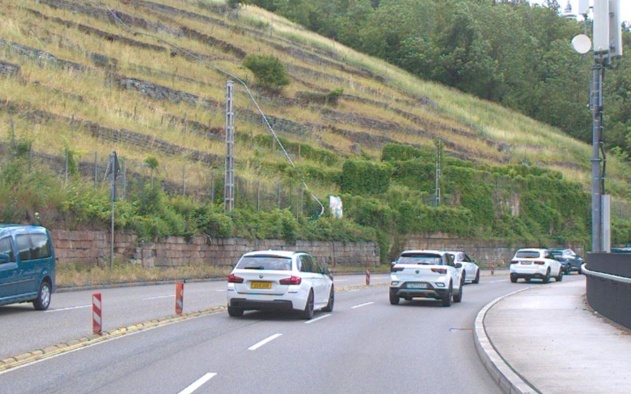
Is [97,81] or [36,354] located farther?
[97,81]

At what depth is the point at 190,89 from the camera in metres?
71.3

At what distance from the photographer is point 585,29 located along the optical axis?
34945 millimetres

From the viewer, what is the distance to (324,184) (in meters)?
66.3

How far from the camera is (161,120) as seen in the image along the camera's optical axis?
58.2 meters

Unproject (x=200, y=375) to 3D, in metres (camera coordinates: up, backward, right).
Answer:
(-2.08, -12.37, -1.40)

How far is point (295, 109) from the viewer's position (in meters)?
76.8

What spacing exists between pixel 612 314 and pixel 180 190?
2938 centimetres

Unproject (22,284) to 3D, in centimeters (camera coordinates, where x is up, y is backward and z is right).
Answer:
(-175, -2151, -618)

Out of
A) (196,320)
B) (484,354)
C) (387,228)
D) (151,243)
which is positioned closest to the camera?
(484,354)

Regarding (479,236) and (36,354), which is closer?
(36,354)

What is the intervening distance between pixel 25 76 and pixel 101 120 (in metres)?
7.47

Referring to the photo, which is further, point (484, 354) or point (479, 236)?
point (479, 236)

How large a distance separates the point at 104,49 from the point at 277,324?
5483 centimetres

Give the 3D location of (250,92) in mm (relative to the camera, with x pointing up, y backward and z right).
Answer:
(7324, -75491, -4782)

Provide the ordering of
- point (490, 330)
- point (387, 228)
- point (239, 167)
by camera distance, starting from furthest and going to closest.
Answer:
point (387, 228) > point (239, 167) > point (490, 330)

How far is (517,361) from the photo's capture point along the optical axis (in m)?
13.2

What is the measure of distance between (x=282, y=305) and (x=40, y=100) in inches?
1340

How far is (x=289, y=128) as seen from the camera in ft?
233

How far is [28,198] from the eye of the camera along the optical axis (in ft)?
99.9

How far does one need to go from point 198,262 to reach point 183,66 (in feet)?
121

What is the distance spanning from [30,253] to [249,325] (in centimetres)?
538

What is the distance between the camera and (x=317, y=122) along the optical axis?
7794 centimetres
